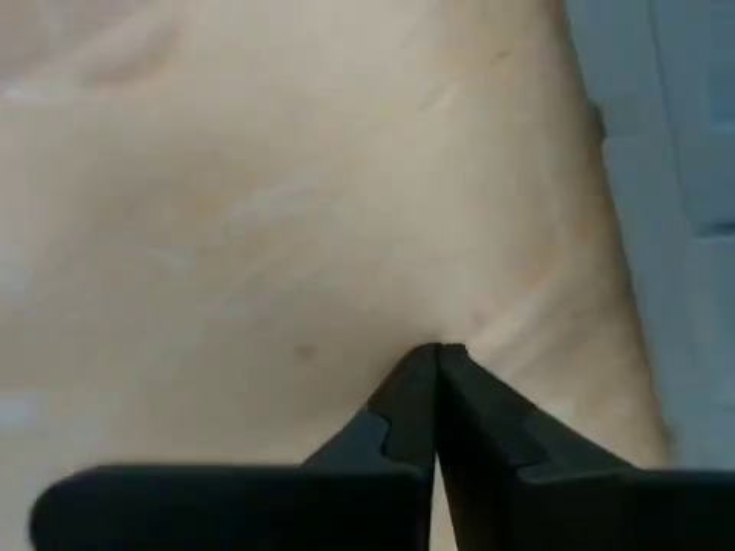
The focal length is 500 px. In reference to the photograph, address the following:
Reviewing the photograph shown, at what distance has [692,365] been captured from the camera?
0.119 metres

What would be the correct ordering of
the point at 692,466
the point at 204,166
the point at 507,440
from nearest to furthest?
1. the point at 507,440
2. the point at 204,166
3. the point at 692,466

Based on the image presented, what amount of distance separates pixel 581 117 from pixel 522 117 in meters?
0.017

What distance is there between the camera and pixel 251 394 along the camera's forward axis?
9.7cm

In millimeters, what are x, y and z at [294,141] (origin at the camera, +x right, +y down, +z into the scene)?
(-13, -25, 92)

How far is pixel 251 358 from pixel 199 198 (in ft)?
0.104

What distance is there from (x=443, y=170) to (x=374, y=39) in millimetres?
29

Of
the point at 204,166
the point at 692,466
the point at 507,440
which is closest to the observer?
the point at 507,440

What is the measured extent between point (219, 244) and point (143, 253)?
0.013 m

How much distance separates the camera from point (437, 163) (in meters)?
0.104

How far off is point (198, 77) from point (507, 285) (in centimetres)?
7.8

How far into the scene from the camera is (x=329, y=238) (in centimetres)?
9.8

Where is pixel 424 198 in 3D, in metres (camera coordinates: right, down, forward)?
(0.012, -0.016, 0.104)

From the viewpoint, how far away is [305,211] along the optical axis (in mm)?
95

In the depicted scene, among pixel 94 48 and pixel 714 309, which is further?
pixel 714 309

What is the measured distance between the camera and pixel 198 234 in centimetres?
8.9

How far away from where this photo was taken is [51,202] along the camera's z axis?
8.0cm

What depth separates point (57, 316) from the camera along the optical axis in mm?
82

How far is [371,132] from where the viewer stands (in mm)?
97

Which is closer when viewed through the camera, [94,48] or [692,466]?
[94,48]

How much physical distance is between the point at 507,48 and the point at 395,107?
0.030 m

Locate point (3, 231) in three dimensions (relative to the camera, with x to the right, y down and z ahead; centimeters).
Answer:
(-5.7, -0.7, 7.8)

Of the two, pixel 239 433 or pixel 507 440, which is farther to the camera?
pixel 239 433
